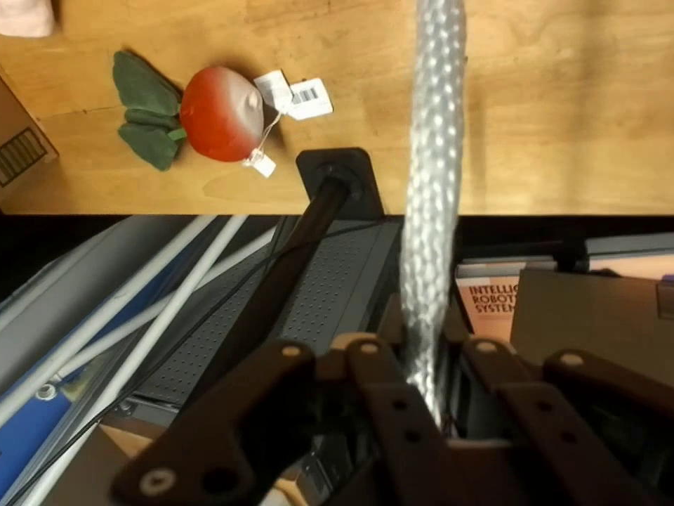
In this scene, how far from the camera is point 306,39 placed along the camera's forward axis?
0.430 m

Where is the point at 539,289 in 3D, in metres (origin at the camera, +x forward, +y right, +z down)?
(0.917, 0.354, 0.064)

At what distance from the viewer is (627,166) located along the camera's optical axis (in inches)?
16.14

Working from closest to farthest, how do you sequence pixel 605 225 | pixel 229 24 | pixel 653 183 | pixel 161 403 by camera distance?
1. pixel 653 183
2. pixel 229 24
3. pixel 605 225
4. pixel 161 403

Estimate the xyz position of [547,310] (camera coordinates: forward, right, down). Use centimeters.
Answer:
(87.3, 35.1, 9.6)

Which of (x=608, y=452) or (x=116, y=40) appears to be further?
(x=116, y=40)

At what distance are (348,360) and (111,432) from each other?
47.95 inches

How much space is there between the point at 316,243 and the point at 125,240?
1.154m

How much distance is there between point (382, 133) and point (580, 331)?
1.796 feet

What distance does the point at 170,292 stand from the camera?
1.369 meters

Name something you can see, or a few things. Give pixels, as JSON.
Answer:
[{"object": "rope", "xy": [436, 119]}]

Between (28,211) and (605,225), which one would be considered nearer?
(28,211)

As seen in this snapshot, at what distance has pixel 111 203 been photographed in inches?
27.52

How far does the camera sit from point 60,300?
1294 mm

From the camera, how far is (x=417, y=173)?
0.142 m

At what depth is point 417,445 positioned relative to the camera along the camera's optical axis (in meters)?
0.087

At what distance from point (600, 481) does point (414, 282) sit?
0.075 m

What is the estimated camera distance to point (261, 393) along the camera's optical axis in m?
0.107
